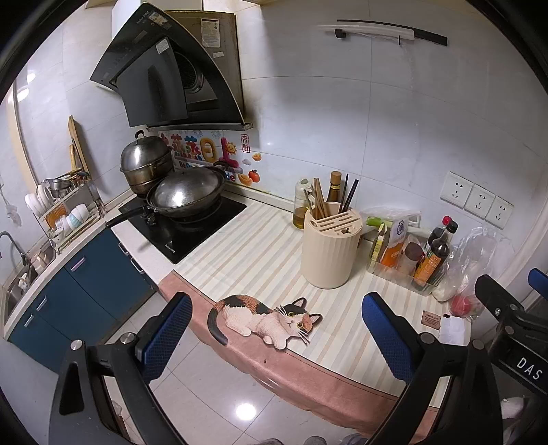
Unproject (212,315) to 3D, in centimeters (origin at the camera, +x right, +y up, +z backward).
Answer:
(-16.8, -21.5, -50.3)

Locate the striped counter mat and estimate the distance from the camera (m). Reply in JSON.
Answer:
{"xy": [239, 246], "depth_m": 0.687}

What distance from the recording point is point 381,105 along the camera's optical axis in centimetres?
41.3

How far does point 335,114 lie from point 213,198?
0.486 metres

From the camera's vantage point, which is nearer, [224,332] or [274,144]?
[224,332]

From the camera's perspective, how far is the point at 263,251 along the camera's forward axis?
66.8cm

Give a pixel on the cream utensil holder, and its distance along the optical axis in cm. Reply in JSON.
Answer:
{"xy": [330, 246], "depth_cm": 44.9}

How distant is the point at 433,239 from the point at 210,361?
48.97 inches

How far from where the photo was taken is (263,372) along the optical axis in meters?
0.401

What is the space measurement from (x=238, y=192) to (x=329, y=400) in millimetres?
856

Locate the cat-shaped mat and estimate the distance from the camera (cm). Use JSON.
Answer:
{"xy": [263, 316], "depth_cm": 50.1}

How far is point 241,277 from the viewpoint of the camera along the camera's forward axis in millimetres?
594

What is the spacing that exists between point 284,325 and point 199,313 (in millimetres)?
229

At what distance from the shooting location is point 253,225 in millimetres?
768

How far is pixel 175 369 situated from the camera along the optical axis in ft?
3.159

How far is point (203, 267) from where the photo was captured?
625 mm

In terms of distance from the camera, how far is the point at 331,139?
0.558 meters

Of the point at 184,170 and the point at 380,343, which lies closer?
the point at 380,343

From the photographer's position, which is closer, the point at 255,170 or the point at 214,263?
the point at 214,263

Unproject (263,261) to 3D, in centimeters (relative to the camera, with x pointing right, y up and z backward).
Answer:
(-4.0, -8.4, -63.6)
